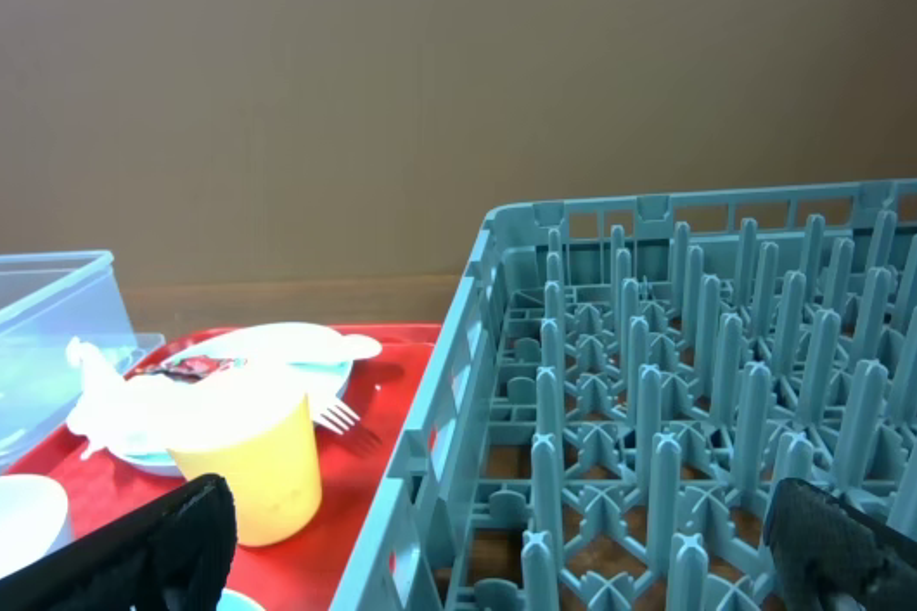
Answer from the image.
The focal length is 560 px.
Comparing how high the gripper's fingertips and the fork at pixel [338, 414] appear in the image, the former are lower.
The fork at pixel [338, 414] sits 314 mm from the gripper's fingertips.
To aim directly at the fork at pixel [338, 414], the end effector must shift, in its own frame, down.
